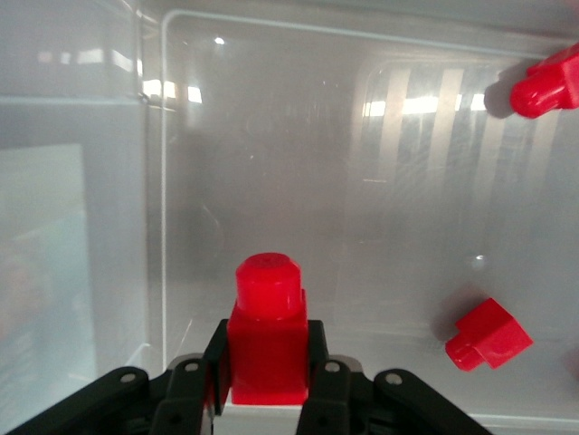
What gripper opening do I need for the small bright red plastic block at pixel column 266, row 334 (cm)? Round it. 3 cm
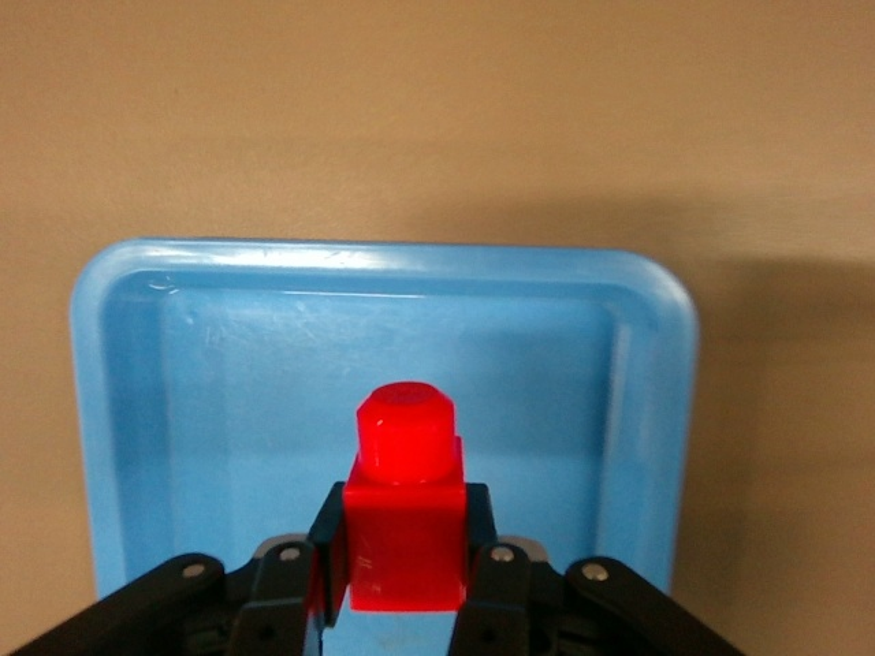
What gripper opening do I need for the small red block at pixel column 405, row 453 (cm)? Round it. 3 cm
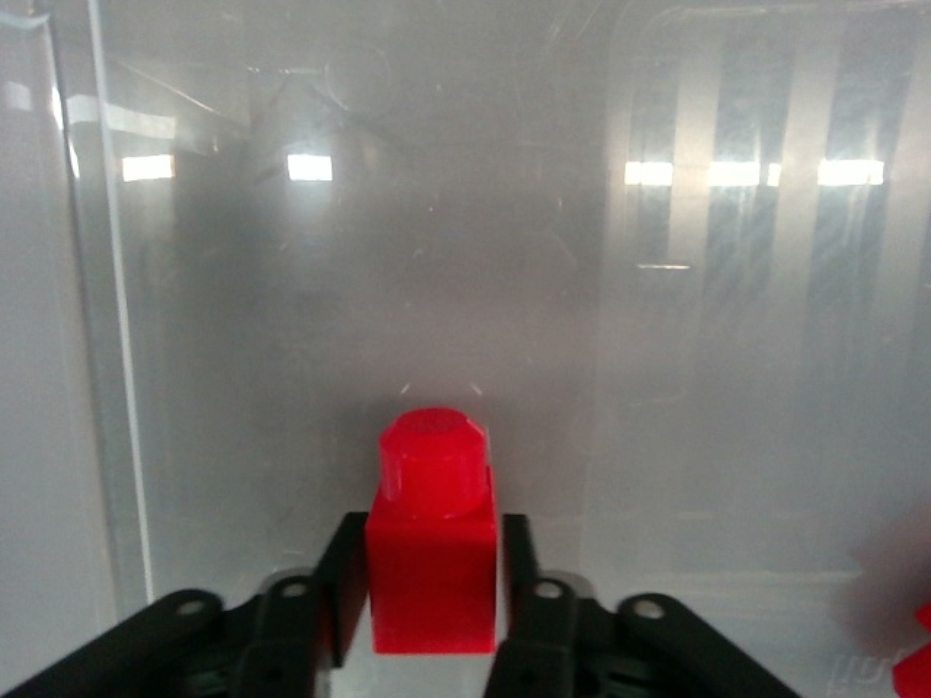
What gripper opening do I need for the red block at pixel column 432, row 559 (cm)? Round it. 3 cm
